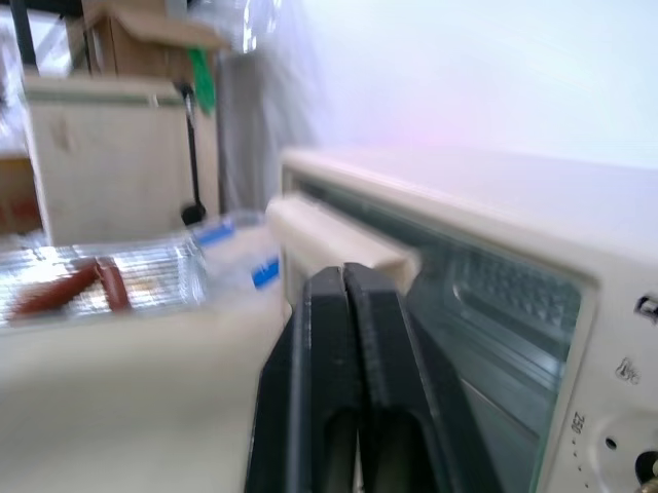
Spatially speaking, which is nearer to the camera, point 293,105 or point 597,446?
point 597,446

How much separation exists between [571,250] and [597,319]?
2.6cm

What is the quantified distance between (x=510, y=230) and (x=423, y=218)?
0.059 m

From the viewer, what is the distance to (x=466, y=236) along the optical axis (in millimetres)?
196

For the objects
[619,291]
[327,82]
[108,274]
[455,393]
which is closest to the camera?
[455,393]

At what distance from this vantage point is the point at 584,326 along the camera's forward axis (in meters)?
0.148

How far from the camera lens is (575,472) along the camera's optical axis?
16.1cm

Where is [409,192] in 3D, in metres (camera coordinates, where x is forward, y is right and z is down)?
(0.228, 0.048, -0.030)

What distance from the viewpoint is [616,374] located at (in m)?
0.141

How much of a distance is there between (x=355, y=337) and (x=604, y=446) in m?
0.141

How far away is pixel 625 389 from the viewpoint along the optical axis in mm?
138

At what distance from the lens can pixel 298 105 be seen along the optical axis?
2.976ft

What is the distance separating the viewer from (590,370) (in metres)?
0.149

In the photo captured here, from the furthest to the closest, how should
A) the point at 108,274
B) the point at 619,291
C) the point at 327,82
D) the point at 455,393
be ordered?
the point at 327,82, the point at 108,274, the point at 619,291, the point at 455,393

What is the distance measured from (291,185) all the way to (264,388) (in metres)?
0.306

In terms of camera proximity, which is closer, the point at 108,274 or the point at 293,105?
the point at 108,274

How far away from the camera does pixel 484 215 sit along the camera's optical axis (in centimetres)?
18.3

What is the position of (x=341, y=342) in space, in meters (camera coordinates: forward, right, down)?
(0.065, 0.003, 0.016)

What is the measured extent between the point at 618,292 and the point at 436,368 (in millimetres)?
111

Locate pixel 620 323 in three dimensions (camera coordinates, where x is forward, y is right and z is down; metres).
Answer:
(0.137, 0.101, 0.027)

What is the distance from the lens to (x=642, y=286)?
129 mm

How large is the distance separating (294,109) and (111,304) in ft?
2.104

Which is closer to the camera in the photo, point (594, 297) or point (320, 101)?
point (594, 297)
